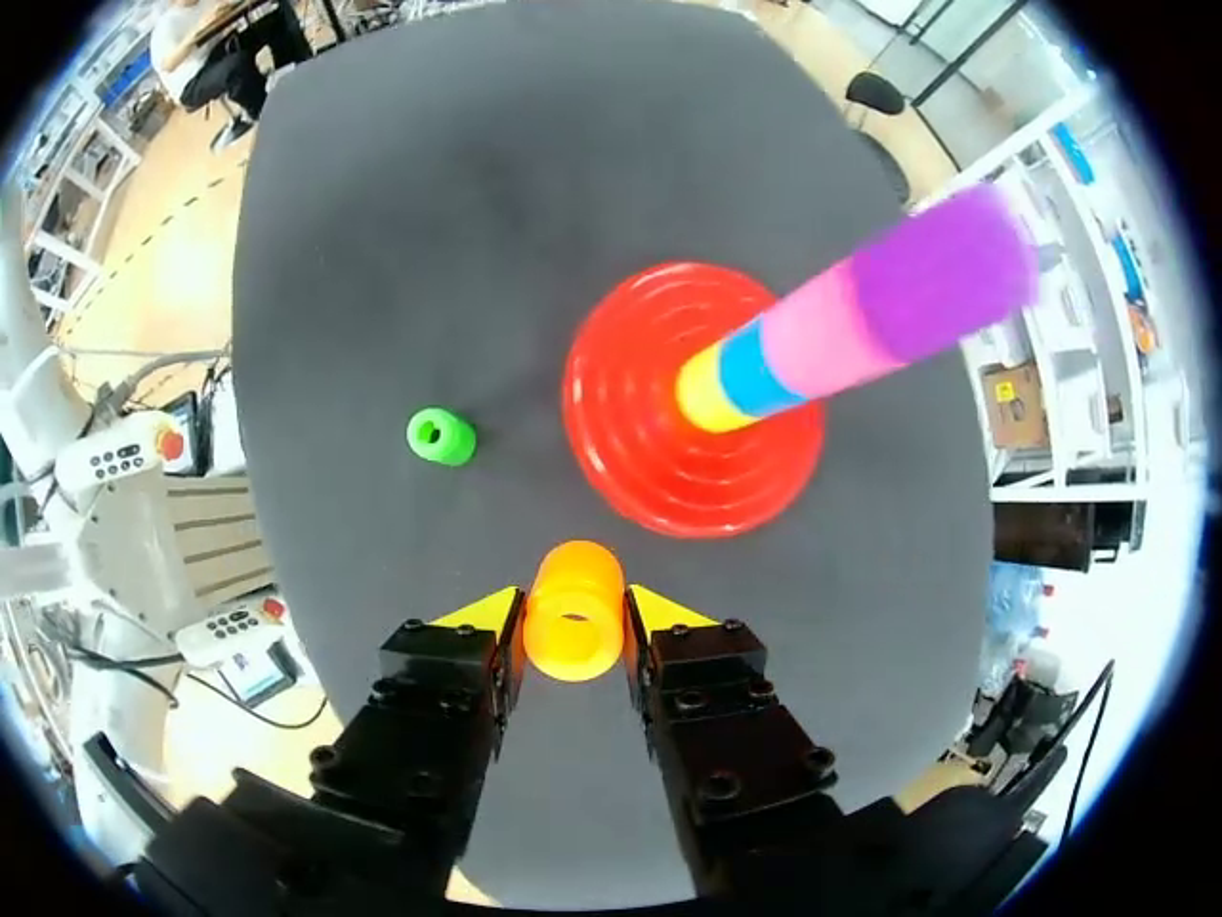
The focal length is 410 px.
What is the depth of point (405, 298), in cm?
23.0
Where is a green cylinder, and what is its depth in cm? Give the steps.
Pixel: (440, 434)
Edges: (431, 462), (450, 414)
Span in pixels = √((450 − 431)² + (462 − 414)²) = 52 px
Actual span ≈ 2.4 cm
Depth = focal length × actual span ÷ span in pixels = 410 × 2.4 ÷ 52 = 18.9 cm
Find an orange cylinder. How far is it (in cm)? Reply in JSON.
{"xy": [575, 602], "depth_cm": 9.4}
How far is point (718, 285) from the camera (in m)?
0.23
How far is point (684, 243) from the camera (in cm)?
25.1
